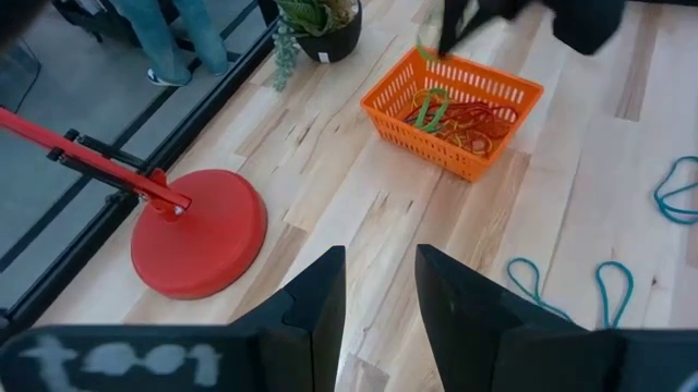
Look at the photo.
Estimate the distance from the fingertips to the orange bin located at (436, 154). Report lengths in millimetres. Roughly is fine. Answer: Distance from the fingertips to the orange bin: 271 millimeters.
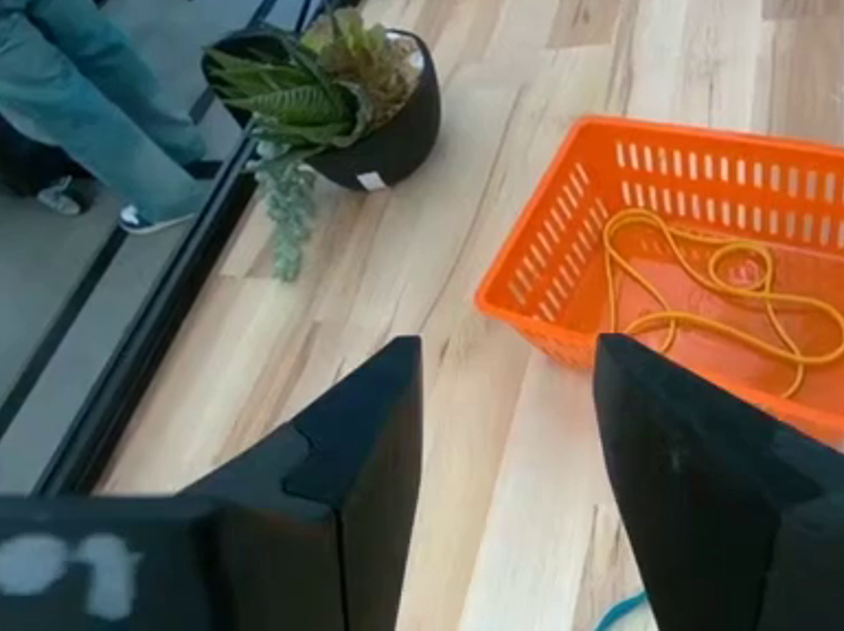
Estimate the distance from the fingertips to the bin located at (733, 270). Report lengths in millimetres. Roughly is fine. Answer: Distance from the fingertips to the bin located at (733, 270): 244 millimeters.
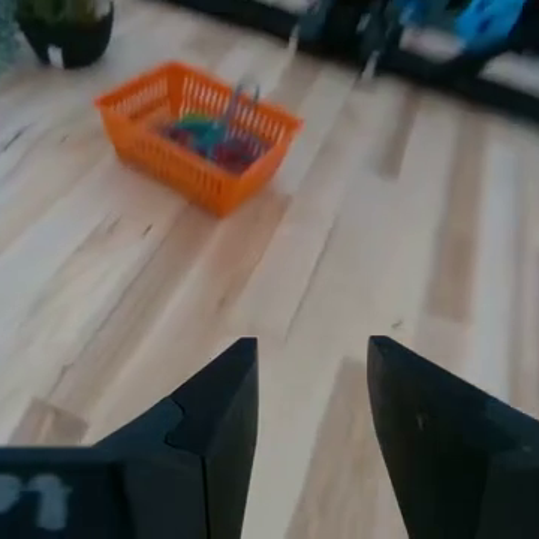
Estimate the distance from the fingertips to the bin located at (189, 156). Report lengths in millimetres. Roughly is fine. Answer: Distance from the fingertips to the bin: 308 millimeters.
